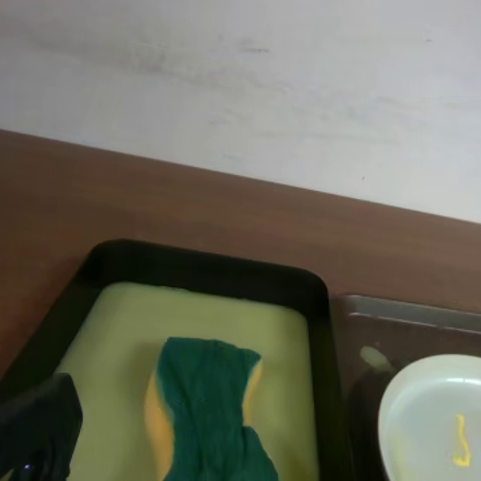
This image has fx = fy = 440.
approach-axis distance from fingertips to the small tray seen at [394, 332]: 247 mm
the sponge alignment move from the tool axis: 46 mm left, 126 mm down
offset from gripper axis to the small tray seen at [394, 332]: 90 mm right, 175 mm down
